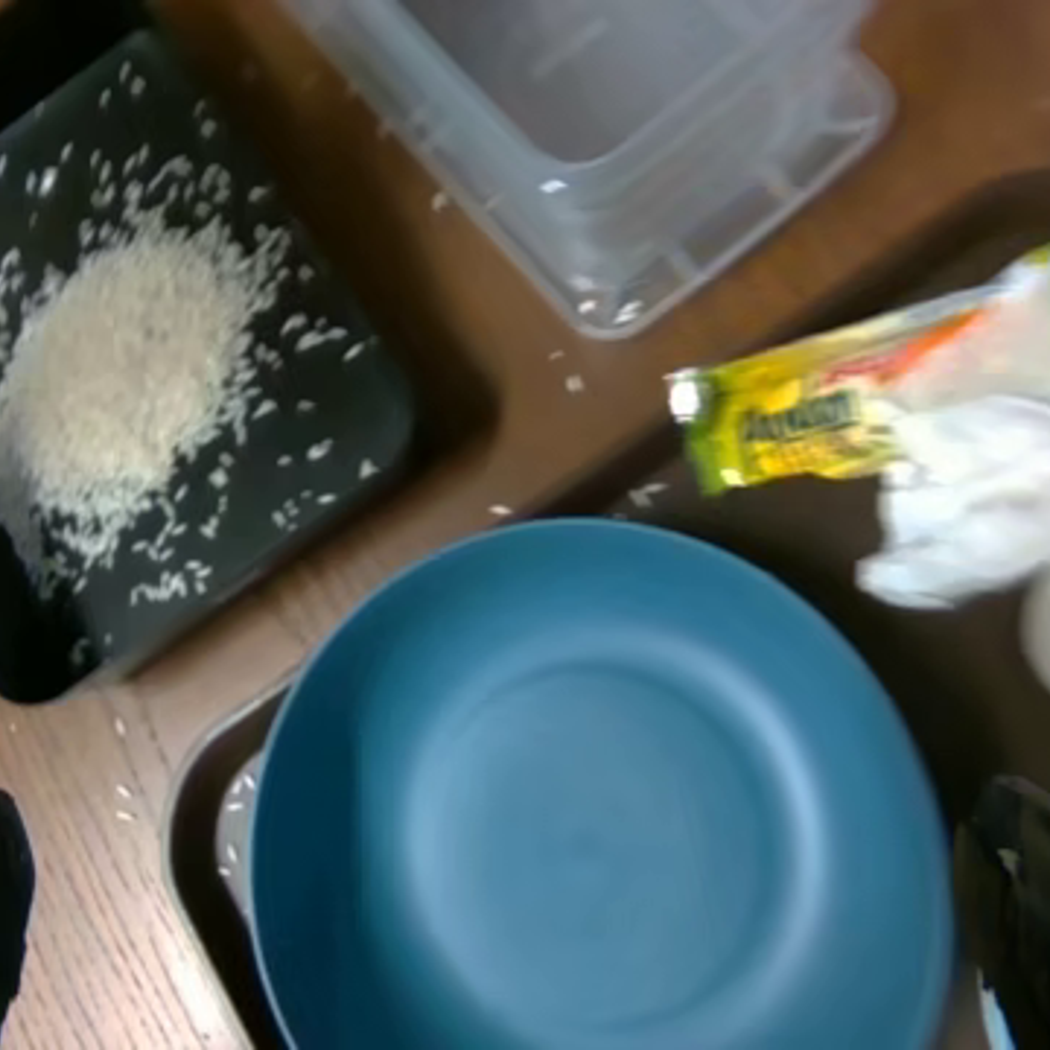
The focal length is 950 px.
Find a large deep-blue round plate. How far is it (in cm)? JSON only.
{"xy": [599, 847], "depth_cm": 31.3}
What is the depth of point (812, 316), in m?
0.334
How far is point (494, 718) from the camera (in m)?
0.329
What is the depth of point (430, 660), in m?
0.323
